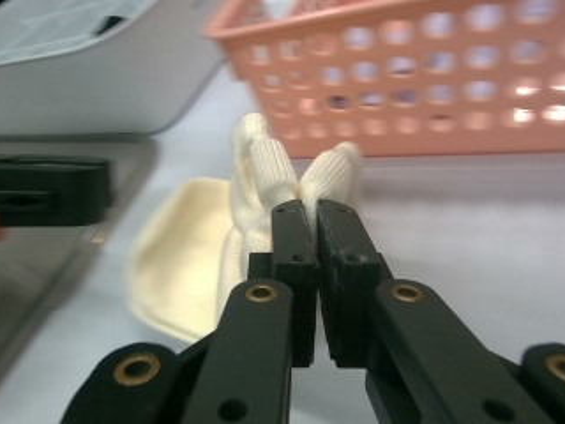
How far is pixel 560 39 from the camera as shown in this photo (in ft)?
0.439

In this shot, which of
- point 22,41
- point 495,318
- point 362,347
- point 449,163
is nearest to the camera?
point 362,347

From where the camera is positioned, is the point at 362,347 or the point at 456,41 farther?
the point at 456,41

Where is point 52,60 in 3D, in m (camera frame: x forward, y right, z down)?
(0.254, -0.154, -0.101)

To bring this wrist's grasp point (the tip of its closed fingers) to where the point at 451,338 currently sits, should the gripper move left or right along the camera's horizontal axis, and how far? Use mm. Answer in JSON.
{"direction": "right", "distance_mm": 18}

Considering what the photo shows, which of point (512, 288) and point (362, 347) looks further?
point (512, 288)

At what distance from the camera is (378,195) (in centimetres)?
18.9

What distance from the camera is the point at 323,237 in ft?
0.297

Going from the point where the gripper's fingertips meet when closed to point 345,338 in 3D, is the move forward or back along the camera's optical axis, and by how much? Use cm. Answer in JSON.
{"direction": "back", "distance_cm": 3.6}

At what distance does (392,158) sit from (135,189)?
168mm

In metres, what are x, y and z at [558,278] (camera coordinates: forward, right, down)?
(0.138, 0.099, 0.024)

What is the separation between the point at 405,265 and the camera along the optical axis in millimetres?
160

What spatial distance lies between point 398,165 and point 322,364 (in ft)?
0.351

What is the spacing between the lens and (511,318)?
0.134 metres

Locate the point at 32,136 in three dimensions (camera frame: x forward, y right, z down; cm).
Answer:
(35.5, -23.4, -7.0)

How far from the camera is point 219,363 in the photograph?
5.3cm

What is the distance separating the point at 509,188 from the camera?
0.168 meters

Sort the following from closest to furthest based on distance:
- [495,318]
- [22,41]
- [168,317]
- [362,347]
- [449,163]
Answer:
[362,347], [495,318], [168,317], [449,163], [22,41]

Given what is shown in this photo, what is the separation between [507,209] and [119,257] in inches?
7.86

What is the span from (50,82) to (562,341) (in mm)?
329

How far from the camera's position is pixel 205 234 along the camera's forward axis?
0.190 metres

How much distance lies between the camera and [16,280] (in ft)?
0.764

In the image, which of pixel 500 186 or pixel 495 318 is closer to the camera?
pixel 495 318

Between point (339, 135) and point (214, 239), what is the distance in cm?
8.3

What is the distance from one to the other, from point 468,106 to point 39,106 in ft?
1.030

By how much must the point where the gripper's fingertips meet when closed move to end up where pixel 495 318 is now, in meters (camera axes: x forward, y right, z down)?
(0.023, 0.067, 0.031)

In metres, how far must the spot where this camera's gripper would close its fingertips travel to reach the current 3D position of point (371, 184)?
0.093
